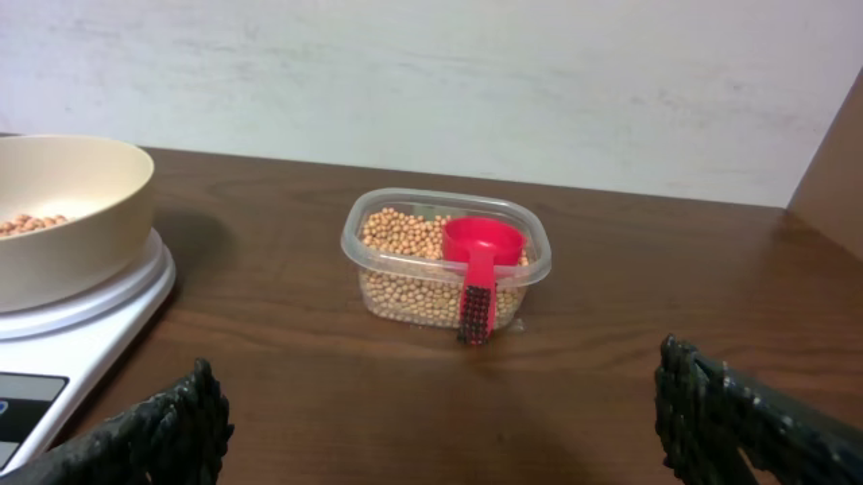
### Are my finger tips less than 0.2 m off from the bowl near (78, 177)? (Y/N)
N

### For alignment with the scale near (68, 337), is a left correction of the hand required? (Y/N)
Y

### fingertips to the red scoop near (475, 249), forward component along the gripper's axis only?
Estimated 21.4 cm.

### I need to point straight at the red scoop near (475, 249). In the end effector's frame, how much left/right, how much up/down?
Move 3.3 cm right and 6.7 cm down.

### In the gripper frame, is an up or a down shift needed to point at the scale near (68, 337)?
You'd move down.

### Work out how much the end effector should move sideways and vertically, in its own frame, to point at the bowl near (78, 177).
Move 28.7 cm left and 2.9 cm down.

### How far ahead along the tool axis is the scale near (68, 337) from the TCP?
Looks like 15.2 cm.

